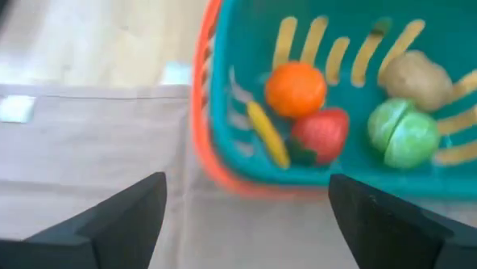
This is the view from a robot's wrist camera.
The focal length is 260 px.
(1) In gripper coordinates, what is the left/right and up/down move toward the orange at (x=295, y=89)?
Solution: right 44 millimetres, then up 24 millimetres
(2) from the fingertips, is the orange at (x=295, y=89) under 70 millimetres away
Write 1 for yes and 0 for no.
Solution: 0
